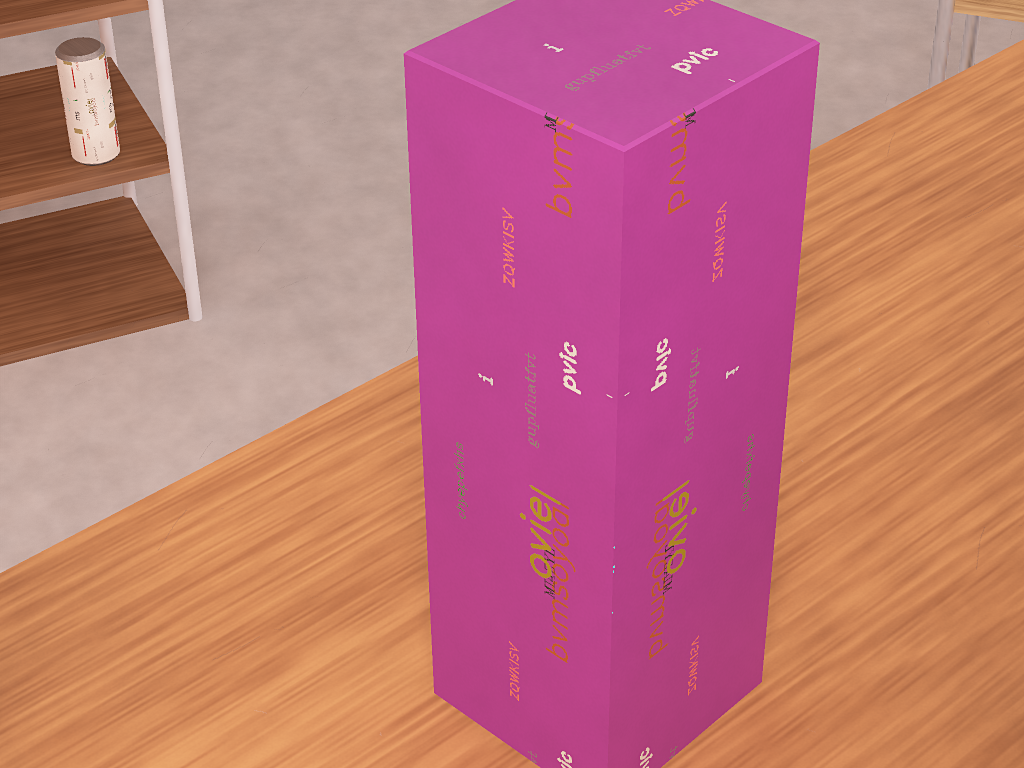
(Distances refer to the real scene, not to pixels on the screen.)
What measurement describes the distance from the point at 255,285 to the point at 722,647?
186.8 centimetres

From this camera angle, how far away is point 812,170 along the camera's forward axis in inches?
31.81

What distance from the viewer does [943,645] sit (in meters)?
0.584

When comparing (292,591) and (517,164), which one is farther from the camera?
(292,591)

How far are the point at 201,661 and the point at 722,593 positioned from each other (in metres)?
0.160

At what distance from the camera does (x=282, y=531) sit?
2.062 feet

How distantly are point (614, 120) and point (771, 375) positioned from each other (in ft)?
0.345

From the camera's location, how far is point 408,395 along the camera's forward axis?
686mm

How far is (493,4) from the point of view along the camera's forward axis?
9.768ft

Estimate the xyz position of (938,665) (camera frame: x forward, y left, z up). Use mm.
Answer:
(577, -125, -83)

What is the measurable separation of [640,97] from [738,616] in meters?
0.174

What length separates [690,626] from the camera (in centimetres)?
52.3

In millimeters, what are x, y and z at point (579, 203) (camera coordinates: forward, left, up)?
(428, -15, 39)

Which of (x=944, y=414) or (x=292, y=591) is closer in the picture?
(x=292, y=591)

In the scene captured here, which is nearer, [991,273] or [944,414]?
[944,414]

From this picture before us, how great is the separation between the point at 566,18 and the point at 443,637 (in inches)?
7.25

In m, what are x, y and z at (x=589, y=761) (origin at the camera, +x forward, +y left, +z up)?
(0.526, -0.021, -0.101)

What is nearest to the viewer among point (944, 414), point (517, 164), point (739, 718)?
point (517, 164)

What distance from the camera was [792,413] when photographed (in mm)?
676

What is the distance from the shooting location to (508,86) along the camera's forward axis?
0.433 metres

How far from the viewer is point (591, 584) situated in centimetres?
48.9

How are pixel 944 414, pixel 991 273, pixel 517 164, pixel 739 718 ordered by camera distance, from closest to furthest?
pixel 517 164, pixel 739 718, pixel 944 414, pixel 991 273

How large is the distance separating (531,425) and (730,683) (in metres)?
0.123
